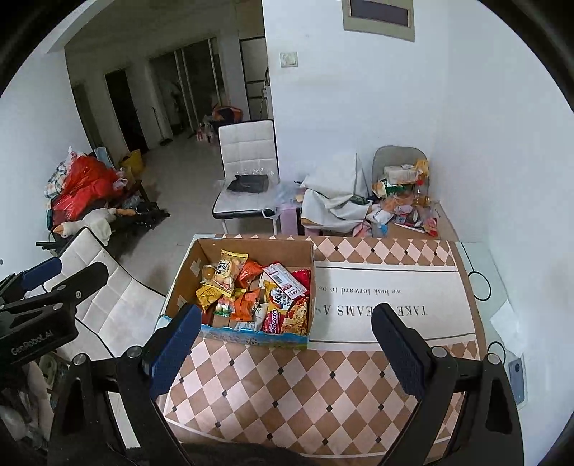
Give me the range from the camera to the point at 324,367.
44.9cm
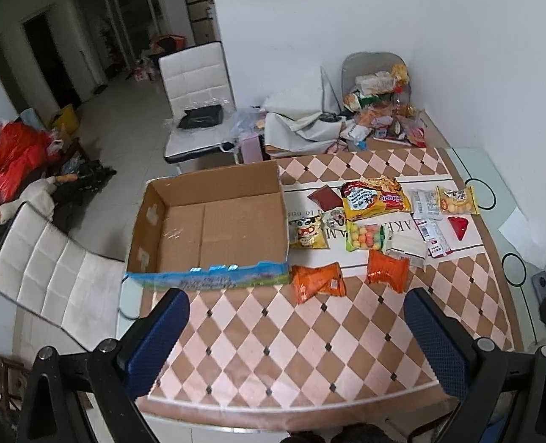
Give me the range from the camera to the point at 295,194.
66.4cm
